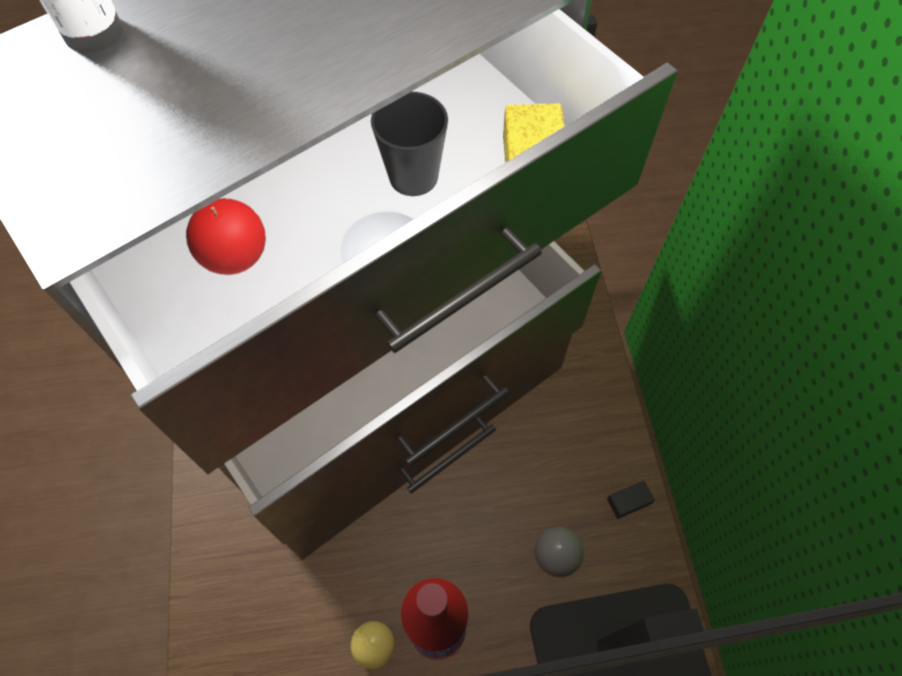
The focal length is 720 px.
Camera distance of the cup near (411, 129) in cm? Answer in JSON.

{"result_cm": 70.0}

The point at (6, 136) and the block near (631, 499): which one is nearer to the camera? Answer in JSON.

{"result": "point at (6, 136)"}

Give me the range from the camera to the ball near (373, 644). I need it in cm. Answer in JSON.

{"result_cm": 91.3}

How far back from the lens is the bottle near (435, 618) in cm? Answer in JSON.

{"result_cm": 72.6}

